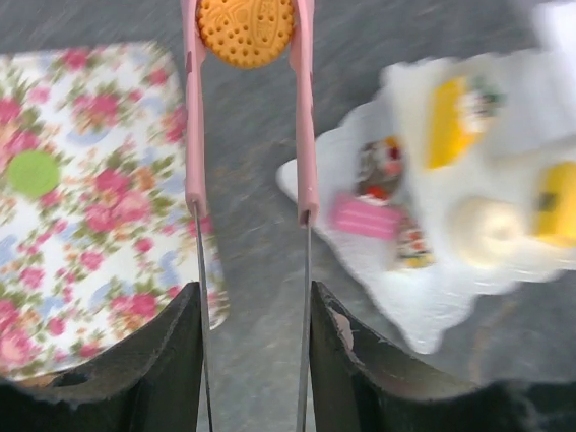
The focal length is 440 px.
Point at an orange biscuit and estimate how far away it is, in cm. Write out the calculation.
Position in the image: (244, 15)
Edge pixels: (199, 28), (293, 28)
Apparent size = 293 - 199 = 94 px
Actual size ≈ 3.9 cm
Depth = focal length × actual size / apparent size = 440 × 3.9 / 94 = 18.3 cm
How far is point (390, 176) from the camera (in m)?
0.443
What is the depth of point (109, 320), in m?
0.406
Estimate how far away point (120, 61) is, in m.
0.446
